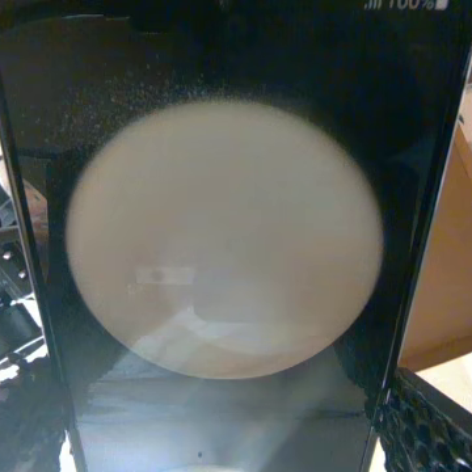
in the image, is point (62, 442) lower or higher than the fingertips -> lower
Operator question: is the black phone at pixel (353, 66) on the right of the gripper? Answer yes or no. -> yes
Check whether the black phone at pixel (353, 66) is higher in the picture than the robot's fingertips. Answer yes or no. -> yes
